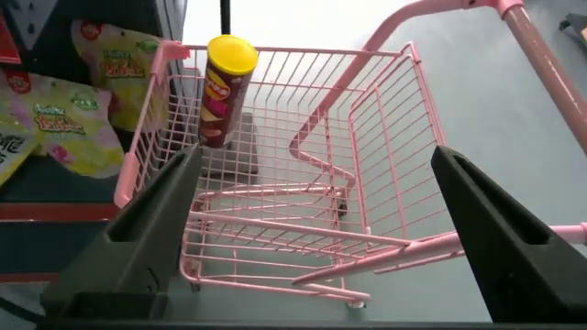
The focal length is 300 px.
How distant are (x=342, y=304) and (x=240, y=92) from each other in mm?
880

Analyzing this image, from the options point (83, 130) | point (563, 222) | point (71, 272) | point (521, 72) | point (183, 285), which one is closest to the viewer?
point (71, 272)

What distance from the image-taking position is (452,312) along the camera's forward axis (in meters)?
1.111

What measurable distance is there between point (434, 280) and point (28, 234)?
1352 mm

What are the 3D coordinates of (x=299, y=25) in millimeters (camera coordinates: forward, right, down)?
(1710, 51, -803)

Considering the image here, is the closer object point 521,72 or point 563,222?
point 563,222

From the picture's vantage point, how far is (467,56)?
1877mm

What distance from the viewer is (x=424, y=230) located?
126.0 centimetres

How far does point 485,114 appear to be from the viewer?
1.691 metres

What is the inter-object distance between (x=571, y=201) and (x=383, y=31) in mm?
1661

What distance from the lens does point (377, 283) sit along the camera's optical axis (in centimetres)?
110.9

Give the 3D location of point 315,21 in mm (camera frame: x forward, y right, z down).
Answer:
(1749, 148, -843)

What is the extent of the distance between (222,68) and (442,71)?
5.723 feet

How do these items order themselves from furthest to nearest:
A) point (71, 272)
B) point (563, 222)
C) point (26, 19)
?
1. point (563, 222)
2. point (26, 19)
3. point (71, 272)

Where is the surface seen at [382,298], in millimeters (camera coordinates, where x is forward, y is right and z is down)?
(1089, 332, 473)

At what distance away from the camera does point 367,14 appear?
1862mm

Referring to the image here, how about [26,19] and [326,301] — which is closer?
[26,19]

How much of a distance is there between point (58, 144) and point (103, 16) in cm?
24.2

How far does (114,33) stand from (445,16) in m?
2.143

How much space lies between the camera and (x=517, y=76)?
1.901 metres

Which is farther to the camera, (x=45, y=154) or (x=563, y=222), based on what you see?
(x=563, y=222)

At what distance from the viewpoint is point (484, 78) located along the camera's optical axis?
1825 millimetres

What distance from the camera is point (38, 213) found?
0.567 meters
